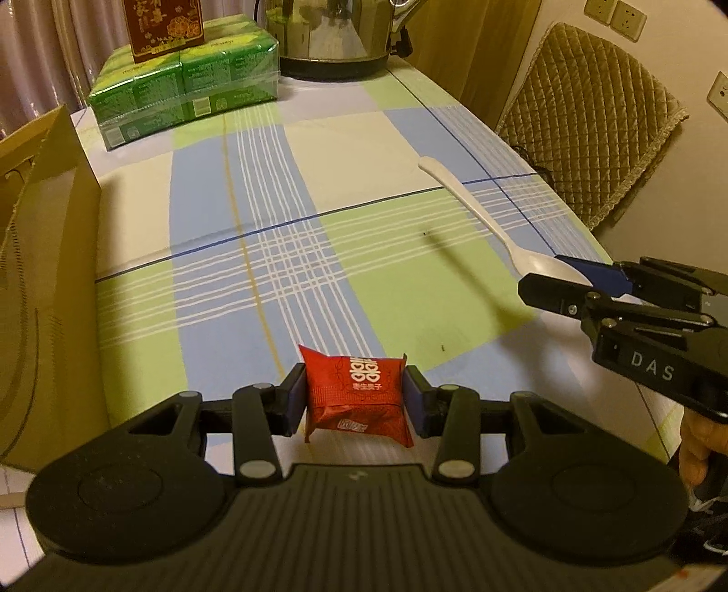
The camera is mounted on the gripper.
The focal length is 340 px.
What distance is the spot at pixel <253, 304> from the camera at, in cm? Maybe 26.2 centimetres.
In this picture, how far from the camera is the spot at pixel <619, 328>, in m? Its depth is about 0.103 metres.
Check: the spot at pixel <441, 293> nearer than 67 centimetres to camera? Yes.
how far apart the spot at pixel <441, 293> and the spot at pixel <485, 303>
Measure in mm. About 41 millimetres.
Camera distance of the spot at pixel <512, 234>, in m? 0.333 metres from the camera.
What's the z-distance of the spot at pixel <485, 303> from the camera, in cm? About 28.1 centimetres.
